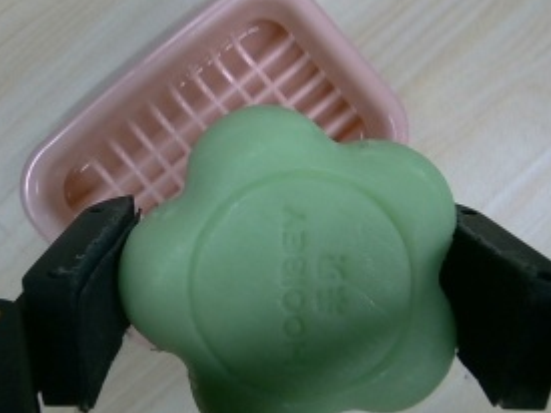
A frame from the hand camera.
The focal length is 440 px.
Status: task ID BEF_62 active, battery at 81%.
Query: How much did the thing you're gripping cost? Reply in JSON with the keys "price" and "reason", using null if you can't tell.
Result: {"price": null, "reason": "The price can't be told from the photo."}
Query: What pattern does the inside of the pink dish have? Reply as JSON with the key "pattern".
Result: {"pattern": "grid"}
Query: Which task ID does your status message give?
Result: The task ID is BEF_62.
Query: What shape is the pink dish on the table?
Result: It is a rectangle with rounded corners.
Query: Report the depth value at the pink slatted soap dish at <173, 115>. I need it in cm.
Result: ~15.8cm.
